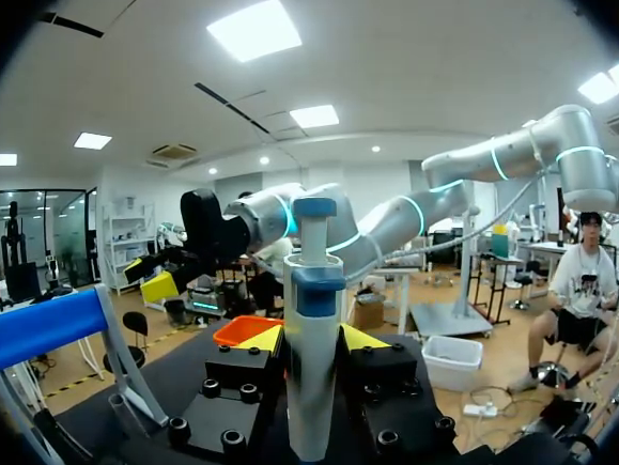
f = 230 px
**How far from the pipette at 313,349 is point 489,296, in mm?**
3672 millimeters

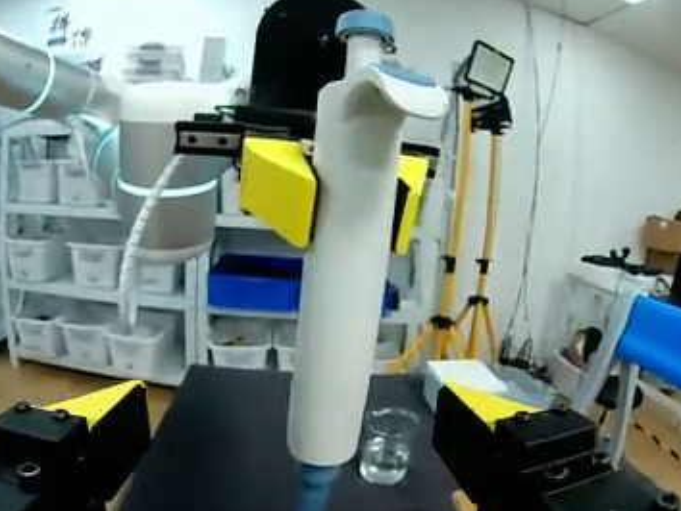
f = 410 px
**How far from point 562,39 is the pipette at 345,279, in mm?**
3274 millimeters

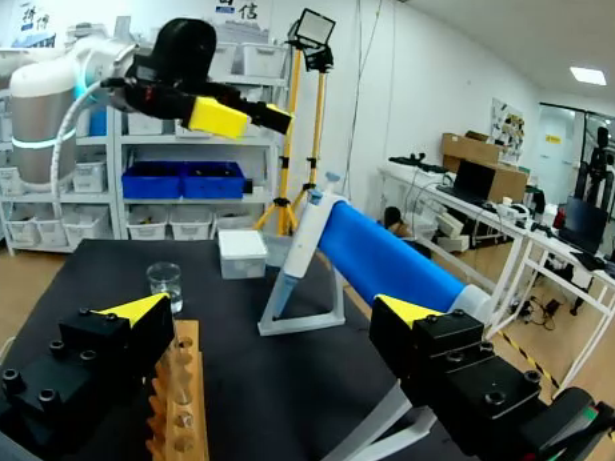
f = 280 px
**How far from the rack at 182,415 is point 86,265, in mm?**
534 millimeters

